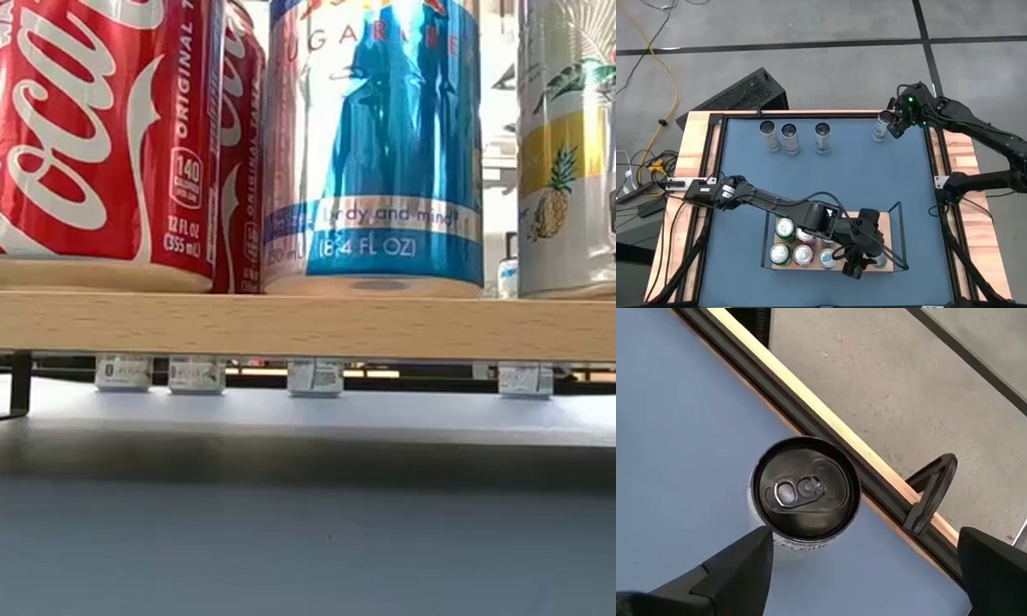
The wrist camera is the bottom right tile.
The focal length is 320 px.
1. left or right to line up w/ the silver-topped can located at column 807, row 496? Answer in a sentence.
The silver-topped can located at column 807, row 496 lies to the gripper's left.
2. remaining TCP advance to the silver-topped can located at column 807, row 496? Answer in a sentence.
In the gripper's forward direction, the gap from the tips to the silver-topped can located at column 807, row 496 measures 1.9 in.
